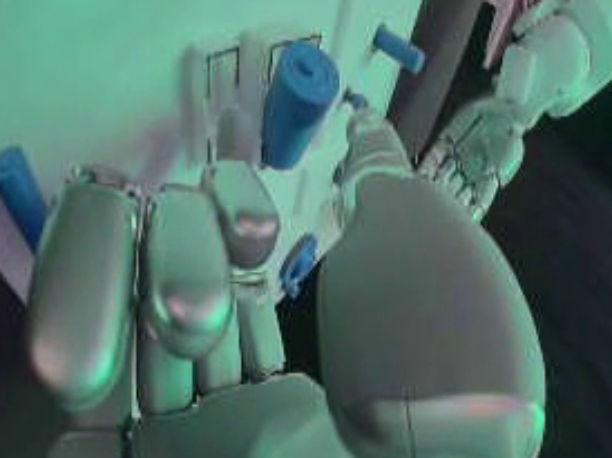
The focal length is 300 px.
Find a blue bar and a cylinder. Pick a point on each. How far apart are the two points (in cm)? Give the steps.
Blue bar: at (23, 211), depth ≈ 8.4 cm
Cylinder: at (304, 81), depth ≈ 14.5 cm
Offset in the image plane ≈ 11.5 cm
Depth offset = 14.5 - 8.4 = 6.1 cm
Straight-line distance = √(offset in the image plane² + depth offset²) = √(11.5² + 6.1²) = 13.0 cm
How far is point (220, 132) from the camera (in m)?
0.156
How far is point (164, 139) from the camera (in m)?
0.144
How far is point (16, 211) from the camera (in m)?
0.083
